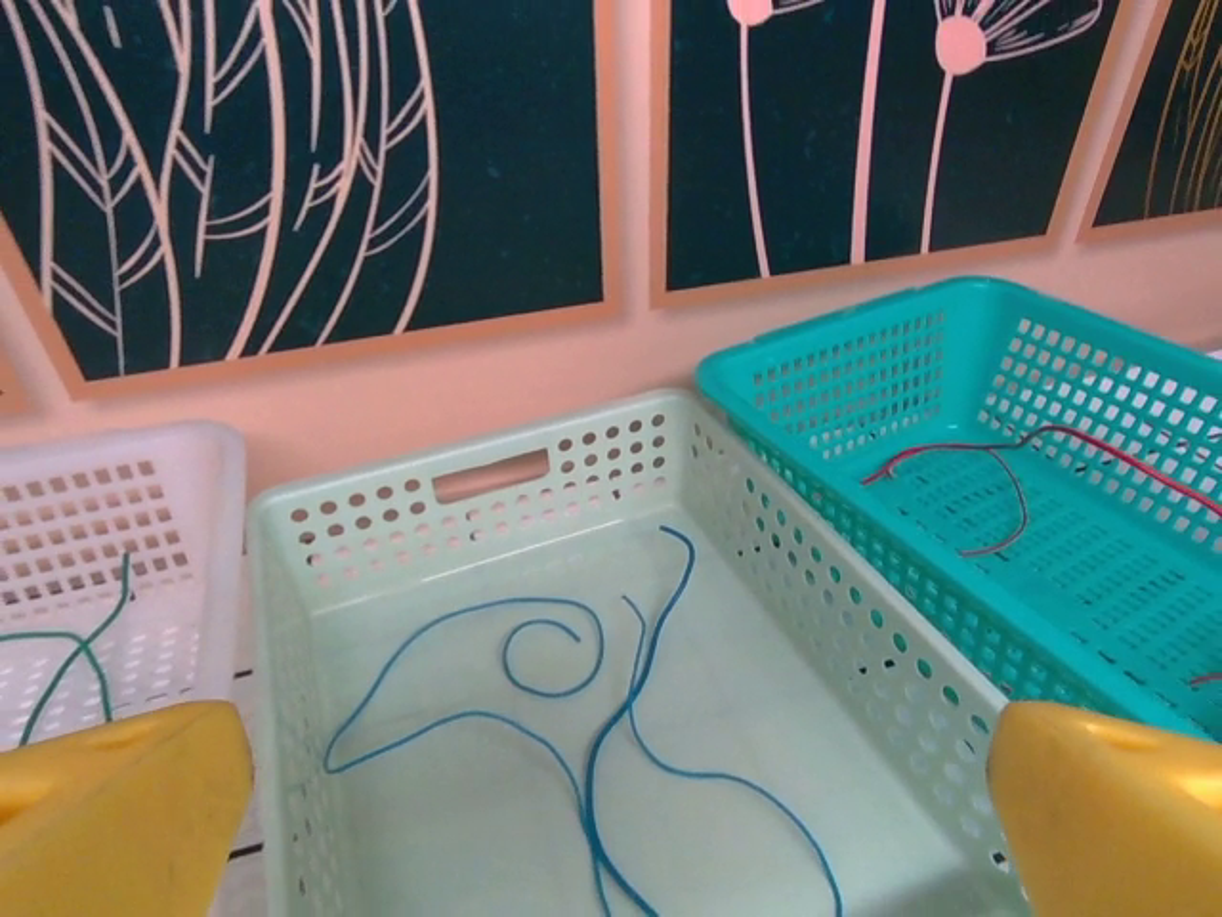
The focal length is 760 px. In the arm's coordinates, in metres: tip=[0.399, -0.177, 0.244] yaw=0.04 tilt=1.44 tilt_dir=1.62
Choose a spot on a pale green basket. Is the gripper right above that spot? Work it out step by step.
Pale green basket: pixel (480, 472)
Where the gripper would land: below the image
Offset right in the image: about -0.077 m
Offset up in the image: about 0.290 m
Image right, in the arm's axes = (cos(yaw), sin(yaw)) = (cos(0.04), sin(0.04)) = (0.999, 0.040)
Image up, in the arm's axes = (-sin(yaw), cos(yaw)) = (-0.040, 0.999)
Move = offset right * image right + offset up * image up = -0.077 * (0.999, 0.040) + 0.290 * (-0.040, 0.999) = (-0.089, 0.287) m
New position = tip + move = (0.399, -0.177) + (-0.089, 0.287) = (0.310, 0.110) m
Length of the move = sqrt((-0.089)^2 + 0.287^2) = 0.300 m
Lined up (within 0.02 m)? 0.300 >= 0.02, so no
